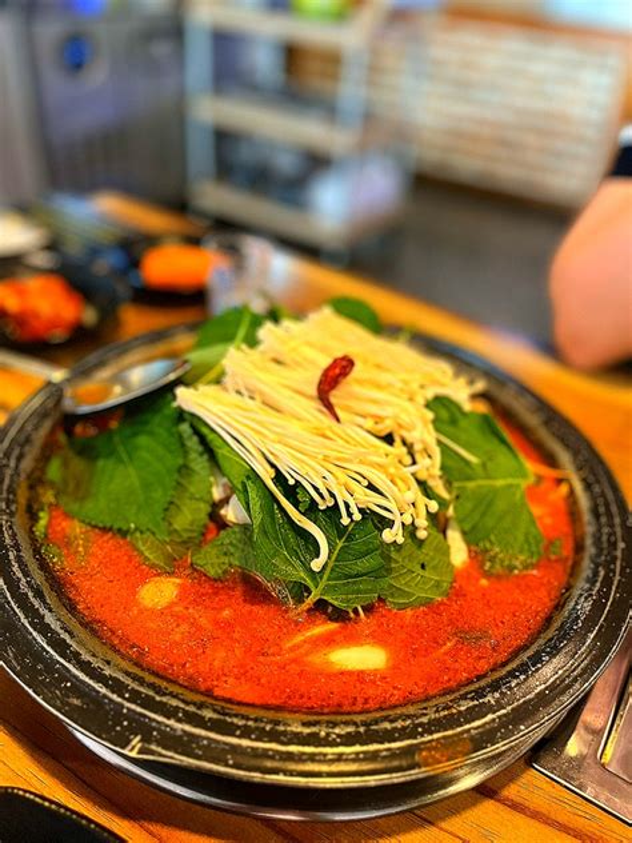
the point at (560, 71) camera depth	11.0 feet
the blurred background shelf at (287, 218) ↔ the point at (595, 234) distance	5.6 feet
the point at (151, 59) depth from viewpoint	9.2 feet
